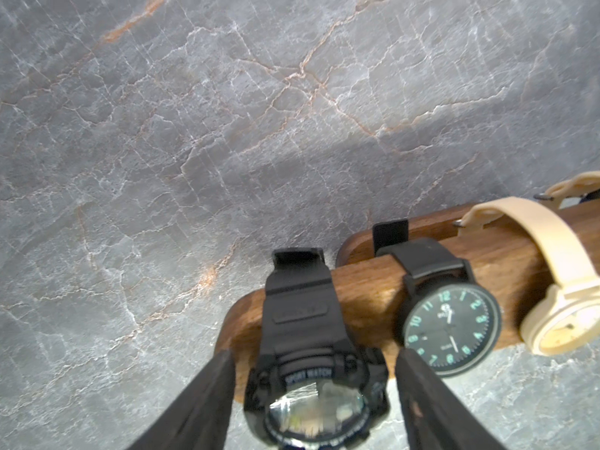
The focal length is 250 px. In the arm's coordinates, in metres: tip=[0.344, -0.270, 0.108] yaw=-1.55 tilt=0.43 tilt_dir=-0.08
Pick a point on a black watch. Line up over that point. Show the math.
Black watch: pixel (316, 399)
Going straight down, the gripper lands at: (311, 364)
Error right in the image ≈ 0.001 m
Error up in the image ≈ -0.003 m
Image right, in the arm's axes = (cos(yaw), sin(yaw)) = (cos(-1.55), sin(-1.55)) = (0.021, -1.000)
Image up, in the arm's axes = (-sin(yaw), cos(yaw)) = (1.000, 0.021)
Move = error right × image right + error up × image up = 0.001 × (0.021, -1.000) + (-0.003) × (1.000, 0.021) = (-0.003, -0.001) m
New position = tip + move = (0.344, -0.270) + (-0.003, -0.001) = (0.341, -0.271) m
Length of the move = √((-0.003)² + (-0.001)²) = 0.003 m
Lined up before moving (within 0.02 m)? 0.003 < 0.02, so yes
